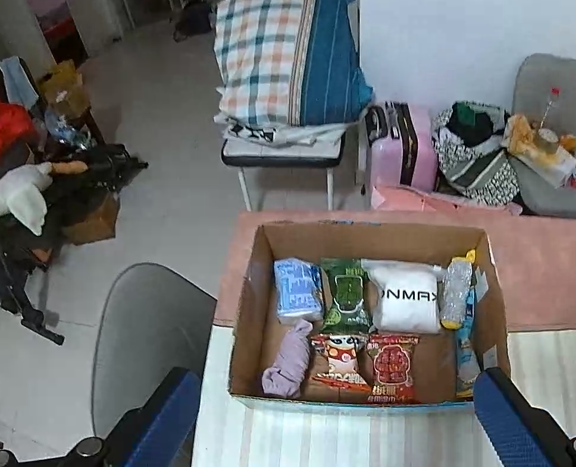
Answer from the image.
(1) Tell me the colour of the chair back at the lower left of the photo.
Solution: The chair back is grey.
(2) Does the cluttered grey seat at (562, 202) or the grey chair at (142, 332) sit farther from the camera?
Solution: the cluttered grey seat
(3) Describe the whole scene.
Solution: An open cardboard box sits on a table, holding several colourful packets, a rolled or crumpled purple item and a few slim items along its right side. Behind it are chairs, one draped with checked and blue cloth, along with a pink case and other belongings. Dark gripper parts show at the lower edges, and the floor is pale grey.
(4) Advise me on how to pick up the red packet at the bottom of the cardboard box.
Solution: Grip it gently by its sides or an edge so the packaging isn't crushed or torn.
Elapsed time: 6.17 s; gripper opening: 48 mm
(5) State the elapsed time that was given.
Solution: 6.17 s
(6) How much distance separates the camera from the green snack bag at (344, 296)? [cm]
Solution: 51.6 cm
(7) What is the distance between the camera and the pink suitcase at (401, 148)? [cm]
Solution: 111.9 cm
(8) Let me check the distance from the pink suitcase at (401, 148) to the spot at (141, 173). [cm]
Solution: 151.0 cm
